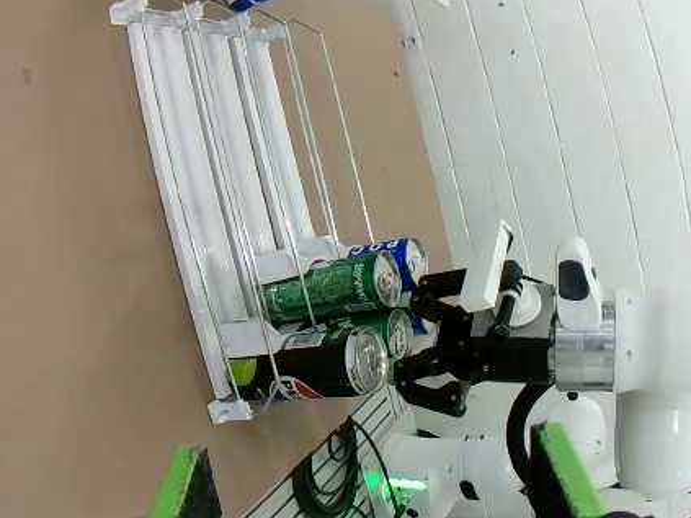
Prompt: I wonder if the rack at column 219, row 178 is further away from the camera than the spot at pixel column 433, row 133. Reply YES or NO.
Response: NO.

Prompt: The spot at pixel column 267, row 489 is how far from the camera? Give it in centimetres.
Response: About 55.0 centimetres.

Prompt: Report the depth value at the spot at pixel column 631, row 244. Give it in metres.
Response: About 1.833 metres.

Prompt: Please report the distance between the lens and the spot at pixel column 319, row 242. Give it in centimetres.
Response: About 64.0 centimetres.

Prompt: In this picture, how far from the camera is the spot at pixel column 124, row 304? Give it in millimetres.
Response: About 443 millimetres.

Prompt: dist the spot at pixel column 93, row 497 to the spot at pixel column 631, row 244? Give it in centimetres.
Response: About 186.1 centimetres.

